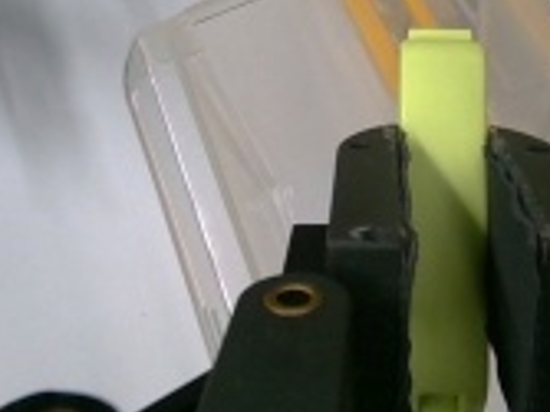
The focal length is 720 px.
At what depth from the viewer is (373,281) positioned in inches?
2.91

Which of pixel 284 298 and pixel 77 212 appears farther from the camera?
pixel 77 212

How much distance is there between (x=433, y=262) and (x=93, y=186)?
40.4 cm

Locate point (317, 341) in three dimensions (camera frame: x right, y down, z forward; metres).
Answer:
(0.004, 0.012, 0.065)

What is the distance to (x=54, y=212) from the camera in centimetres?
47.0

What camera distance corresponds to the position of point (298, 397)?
0.058 metres

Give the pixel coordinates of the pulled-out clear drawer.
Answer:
(219, 117)

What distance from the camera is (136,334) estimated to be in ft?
1.402

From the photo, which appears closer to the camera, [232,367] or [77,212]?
[232,367]

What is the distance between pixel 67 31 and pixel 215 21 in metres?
0.425

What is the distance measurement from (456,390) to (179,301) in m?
0.350

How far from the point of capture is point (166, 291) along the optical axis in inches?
17.10

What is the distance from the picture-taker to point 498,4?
0.474 feet

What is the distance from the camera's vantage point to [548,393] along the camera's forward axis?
73mm

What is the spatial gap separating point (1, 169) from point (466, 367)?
1.470 ft

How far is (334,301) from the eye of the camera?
70mm

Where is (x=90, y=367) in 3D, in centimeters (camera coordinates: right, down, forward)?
(-10.0, 8.8, 42.6)
